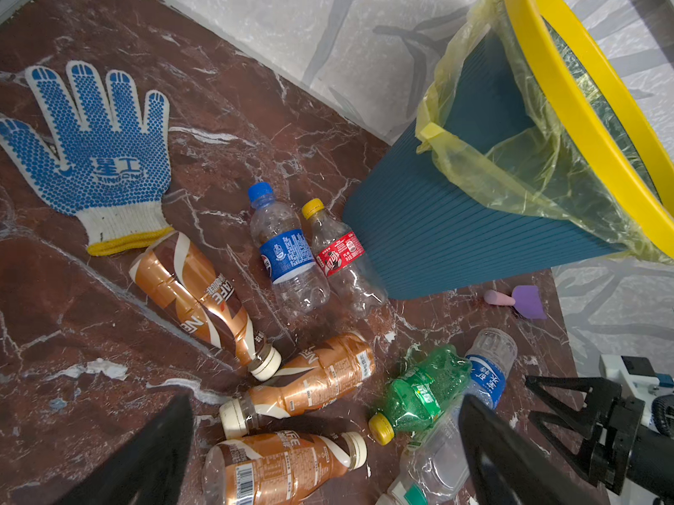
If a wipe transition reveals the image starting from the left edge, is the gripper revealed before or after the blue-dotted glove?
=> after
Which side of centre, right or left, is the only one the blue-dotted glove is present in?
=> left
